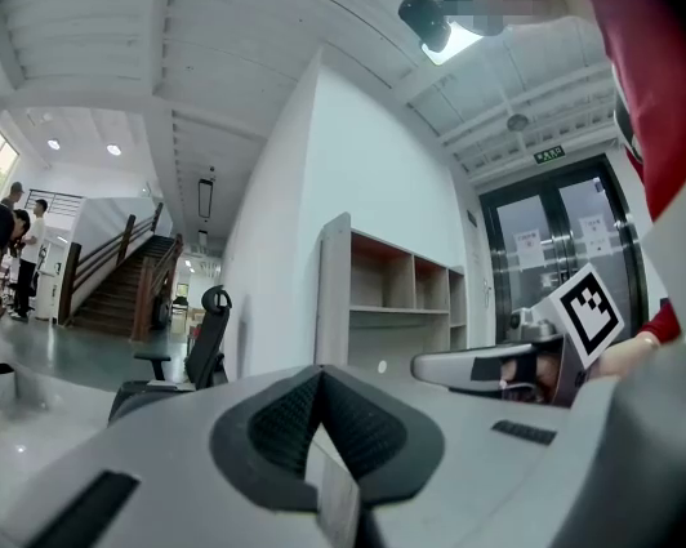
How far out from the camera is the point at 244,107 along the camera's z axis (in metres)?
1.291

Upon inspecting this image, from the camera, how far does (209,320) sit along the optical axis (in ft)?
3.221

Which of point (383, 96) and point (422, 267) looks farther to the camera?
point (383, 96)

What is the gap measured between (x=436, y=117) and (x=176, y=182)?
11.796 feet

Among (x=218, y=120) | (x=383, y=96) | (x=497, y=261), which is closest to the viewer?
(x=383, y=96)

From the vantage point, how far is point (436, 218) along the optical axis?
118.8cm

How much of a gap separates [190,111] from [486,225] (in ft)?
11.916

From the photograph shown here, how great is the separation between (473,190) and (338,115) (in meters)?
2.359

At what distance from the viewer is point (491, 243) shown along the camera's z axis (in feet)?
7.455

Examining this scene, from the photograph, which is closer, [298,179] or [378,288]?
[298,179]

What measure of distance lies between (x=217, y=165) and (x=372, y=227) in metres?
2.581

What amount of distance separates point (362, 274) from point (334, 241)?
8.02 inches

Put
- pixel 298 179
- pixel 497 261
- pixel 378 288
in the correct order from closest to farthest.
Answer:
pixel 298 179 → pixel 378 288 → pixel 497 261

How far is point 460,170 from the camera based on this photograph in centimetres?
203.3

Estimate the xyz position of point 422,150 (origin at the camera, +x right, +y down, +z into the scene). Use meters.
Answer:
(0.623, -0.934, 1.301)

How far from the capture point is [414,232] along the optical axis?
97.7cm

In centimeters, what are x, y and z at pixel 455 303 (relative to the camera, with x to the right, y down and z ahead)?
(64.2, 16.7, 103.8)

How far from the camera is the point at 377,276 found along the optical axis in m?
0.753

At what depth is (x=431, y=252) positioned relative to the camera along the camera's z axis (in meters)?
1.065

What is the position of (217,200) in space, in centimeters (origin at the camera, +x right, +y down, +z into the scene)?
(-220.6, -132.4, 289.2)

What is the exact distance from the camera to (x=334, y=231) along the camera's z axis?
22.09 inches

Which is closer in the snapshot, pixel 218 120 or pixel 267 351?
pixel 267 351

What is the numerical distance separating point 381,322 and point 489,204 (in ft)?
8.901
